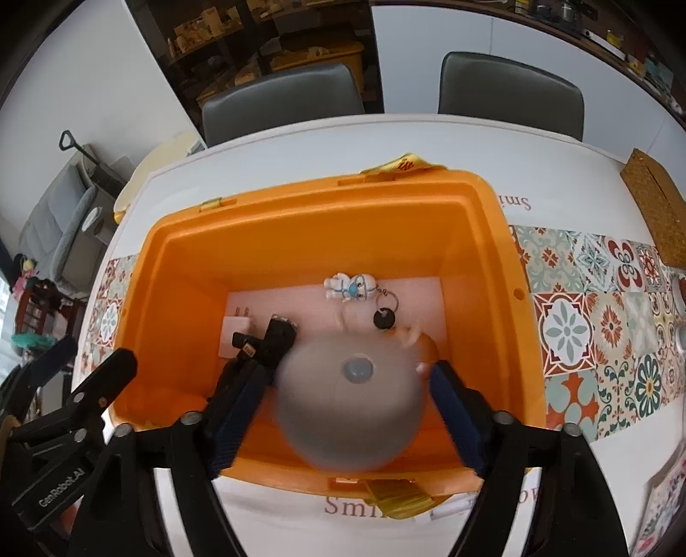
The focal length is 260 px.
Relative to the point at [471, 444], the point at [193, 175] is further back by 40.9 centimetres.
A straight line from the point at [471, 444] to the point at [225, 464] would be 8.0 centimetres long.
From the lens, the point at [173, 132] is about 115.6 centimetres away.
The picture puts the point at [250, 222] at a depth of 19.4 centimetres.
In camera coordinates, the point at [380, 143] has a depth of 40.4 centimetres.
